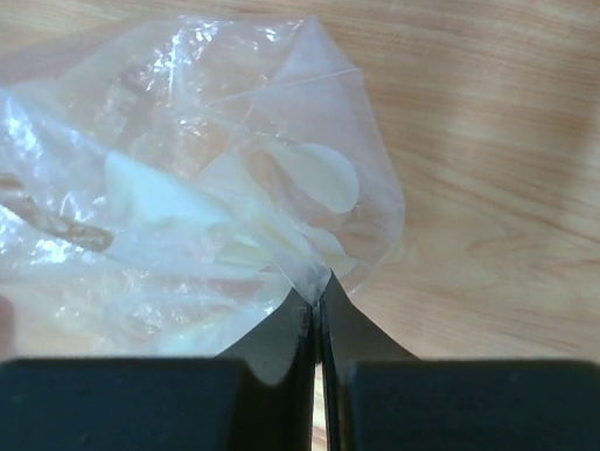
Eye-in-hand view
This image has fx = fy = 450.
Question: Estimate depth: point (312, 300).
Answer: about 0.114 metres

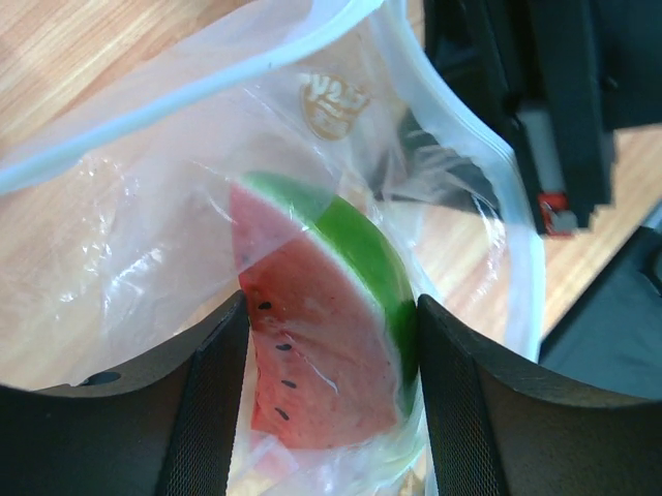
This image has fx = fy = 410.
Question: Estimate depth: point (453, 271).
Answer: about 0.232 metres

